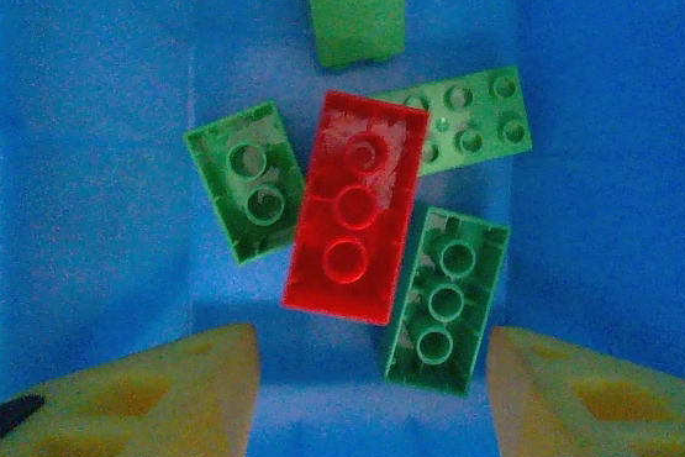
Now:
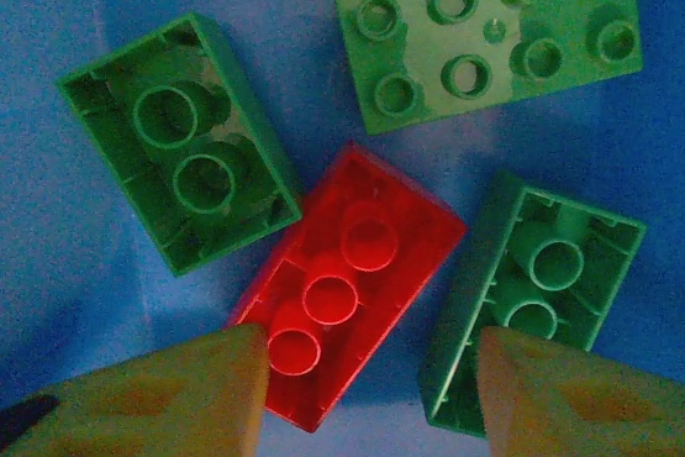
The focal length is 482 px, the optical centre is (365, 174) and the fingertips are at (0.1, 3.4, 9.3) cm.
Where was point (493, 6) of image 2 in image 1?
[440, 111]
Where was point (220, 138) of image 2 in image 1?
[276, 178]
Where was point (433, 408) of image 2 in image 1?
[386, 369]
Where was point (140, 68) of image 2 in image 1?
[233, 130]
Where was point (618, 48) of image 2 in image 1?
[516, 136]
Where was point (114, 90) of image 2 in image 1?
[214, 142]
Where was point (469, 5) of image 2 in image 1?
[427, 109]
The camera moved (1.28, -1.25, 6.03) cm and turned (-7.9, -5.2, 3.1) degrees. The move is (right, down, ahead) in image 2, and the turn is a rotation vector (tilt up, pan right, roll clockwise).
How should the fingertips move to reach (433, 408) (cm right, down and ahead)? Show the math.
Same point in image 1: (386, 369)
Lens distortion: small
With the camera's turn undone = (386, 369) rotated by (7.9, 5.2, -3.1) degrees = (437, 294)
Disparity in y = 294 - 408 = -114 px
Pixels from centre = 294 - 174 = 120 px
Depth = (focal length × move down - pixels from centre × move ahead) / disparity = (482 × (-1.25) - 120 × 6.03) / (-114) = (-602.5 - 723.6) / (-114) = -1326.1 / (-114) = 11.6 cm
Right of the camera = (x - centre x) × depth / focal length = (433 - 365) × 11.6 / 482 = 1.6 cm
Down from the camera = (y - centre y) × depth / focal length = (408 - 174) × 11.6 / 482 = 5.6 cm
Offset = (right, down, depth) - fingertips = (1.6, 5.6, 11.6) - (0.1, 3.4, 9.3) = (1.5, 2.2, 2.3) cm
If I closed now, would that point be between the fingertips? no
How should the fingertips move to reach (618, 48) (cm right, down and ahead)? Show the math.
Same point in image 1: (516, 136)
Lens distortion: small
With the camera's turn undone = (516, 136) rotated by (7.9, 5.2, -3.1) degrees = (565, 56)
Disparity in x = 565 - 618 = -53 px
Pixels from centre = 565 - 365 = 200 px
Depth = (focal length × move right - pixels from centre × move ahead) / disparity = (482 × 1.28 - 200 × 6.03) / (-53) = (616.96 - 1206) / (-53) = -589.04 / (-53) = 11.1 cm
Right of the camera = (x - centre x) × depth / focal length = (618 - 365) × 11.1 / 482 = 5.8 cm
Down from the camera = (y - centre y) × depth / focal length = (48 - 174) × 11.1 / 482 = -2.9 cm
Offset = (right, down, depth) - fingertips = (5.8, -2.9, 11.1) - (0.1, 3.4, 9.3) = (5.7, -6.3, 1.8) cm
If I closed now, would that point be between the fingertips? no
